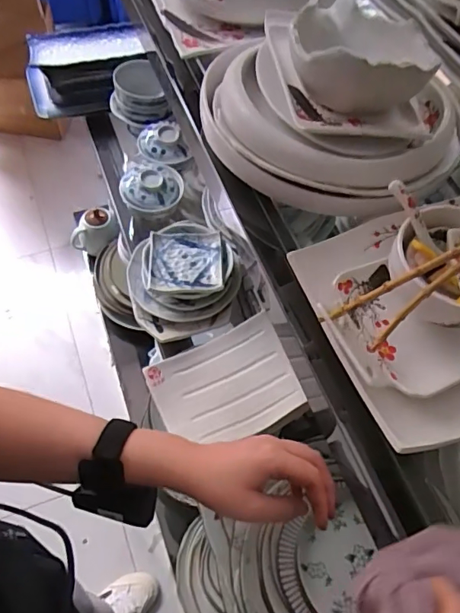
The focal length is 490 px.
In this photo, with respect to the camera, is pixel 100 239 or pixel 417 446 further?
pixel 100 239

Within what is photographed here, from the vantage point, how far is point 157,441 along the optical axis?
1.317 feet

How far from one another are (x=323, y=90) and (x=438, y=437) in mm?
359

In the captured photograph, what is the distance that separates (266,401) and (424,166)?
0.350 m

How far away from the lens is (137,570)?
1.225 meters

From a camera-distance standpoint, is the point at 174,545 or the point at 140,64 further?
the point at 174,545

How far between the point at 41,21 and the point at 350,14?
1.383 metres

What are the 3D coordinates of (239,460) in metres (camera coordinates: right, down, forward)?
(0.007, 0.121, 0.383)

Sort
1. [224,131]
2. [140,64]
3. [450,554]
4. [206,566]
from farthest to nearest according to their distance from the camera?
[140,64] > [206,566] > [224,131] > [450,554]

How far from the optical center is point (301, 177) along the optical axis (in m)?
0.516

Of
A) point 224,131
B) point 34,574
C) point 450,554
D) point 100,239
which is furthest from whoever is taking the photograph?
point 100,239

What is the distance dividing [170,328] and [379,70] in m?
0.520

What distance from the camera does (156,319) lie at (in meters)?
0.844

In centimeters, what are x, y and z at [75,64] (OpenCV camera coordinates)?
(-34.8, -54.7, 109.8)

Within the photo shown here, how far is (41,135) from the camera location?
2064 mm

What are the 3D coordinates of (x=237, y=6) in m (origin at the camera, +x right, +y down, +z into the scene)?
(0.010, -0.425, 0.688)

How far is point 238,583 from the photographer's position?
58.4 cm

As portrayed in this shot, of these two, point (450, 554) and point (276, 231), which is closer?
point (450, 554)

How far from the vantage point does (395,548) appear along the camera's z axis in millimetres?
334

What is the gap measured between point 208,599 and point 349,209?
816 millimetres

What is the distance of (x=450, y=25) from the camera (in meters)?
0.693

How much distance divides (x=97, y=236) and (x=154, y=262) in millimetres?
715

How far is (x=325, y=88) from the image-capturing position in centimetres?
50.4
